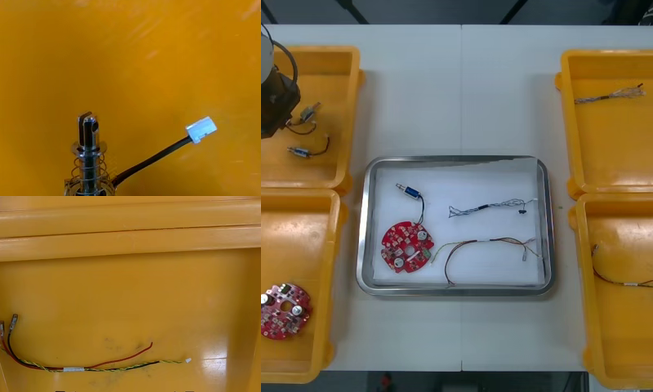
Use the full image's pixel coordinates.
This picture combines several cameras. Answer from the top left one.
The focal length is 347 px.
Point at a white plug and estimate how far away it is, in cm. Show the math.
Position in the image: (202, 129)
Edges: (189, 136), (212, 121)
Span in the image = √((212 - 189)² + (136 - 121)²) = 27 px
Real span ≈ 1.0 cm
Distance = focal length × real span / span in the image = 347 × 1.0 / 27 = 12.9 cm
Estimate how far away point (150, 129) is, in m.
0.13
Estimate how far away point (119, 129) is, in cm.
13.0
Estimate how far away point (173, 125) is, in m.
0.13
